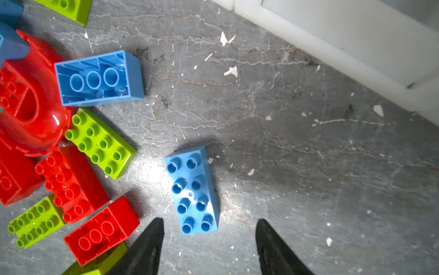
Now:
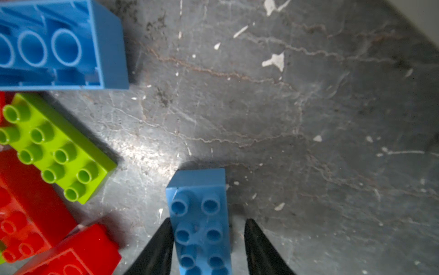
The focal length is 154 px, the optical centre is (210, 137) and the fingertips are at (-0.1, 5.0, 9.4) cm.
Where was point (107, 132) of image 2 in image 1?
[130, 128]
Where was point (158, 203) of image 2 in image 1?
[164, 177]
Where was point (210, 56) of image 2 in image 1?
[192, 73]
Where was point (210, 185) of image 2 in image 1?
[191, 152]
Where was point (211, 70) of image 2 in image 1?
[193, 81]
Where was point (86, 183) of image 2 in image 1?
[118, 161]
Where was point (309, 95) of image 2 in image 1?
[257, 90]
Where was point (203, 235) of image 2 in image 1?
[190, 187]
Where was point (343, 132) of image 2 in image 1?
[285, 111]
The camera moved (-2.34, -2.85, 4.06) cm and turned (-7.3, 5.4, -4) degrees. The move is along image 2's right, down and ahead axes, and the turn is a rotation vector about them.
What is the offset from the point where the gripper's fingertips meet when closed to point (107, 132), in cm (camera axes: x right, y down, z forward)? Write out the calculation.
Match in image 1: (130, 128)
Lens distortion: small
Without the rotation = (130, 128) rotated by (7.3, -5.4, 4) degrees = (110, 100)
Shift in y = 100 - 132 = -32 px
Pixels from centre = 100 - 137 = -37 px
Depth = (focal length · move down - pixels from centre · move ahead) / shift = (154 · (-2.85) - (-37) · 4.06) / (-32) = (-438.9 - (-150.22)) / (-32) = -288.68 / (-32) = 9.0 cm
Right of the camera = (x - centre x) · depth / focal length = (107 - 210) · 9.0 / 154 = -6.0 cm
Down from the camera = (y - centre y) · depth / focal length = (132 - 137) · 9.0 / 154 = -0.3 cm
Offset = (right, down, depth) - fingertips = (-6.0, -0.3, 9.0) - (-0.1, 5.0, 9.4) = (-5.9, -5.3, -0.4) cm
Would the fingertips close on that exact spot? no
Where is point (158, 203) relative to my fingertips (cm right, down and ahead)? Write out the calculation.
Match in image 1: (164, 177)
Lens distortion: small
Without the rotation = (164, 177) rotated by (7.3, -5.4, 4) degrees = (147, 154)
Shift in y = 154 - 203 = -49 px
Pixels from centre = 154 - 137 = 17 px
Depth = (focal length · move down - pixels from centre · move ahead) / shift = (154 · (-2.85) - 17 · 4.06) / (-49) = (-438.9 - 69.02) / (-49) = -507.92 / (-49) = 10.4 cm
Right of the camera ≈ -3.5 cm
Down from the camera ≈ 4.2 cm
Offset = (right, down, depth) - fingertips = (-3.5, 4.2, 10.4) - (-0.1, 5.0, 9.4) = (-3.4, -0.8, 1.0) cm
Would the fingertips close on that exact spot? maybe
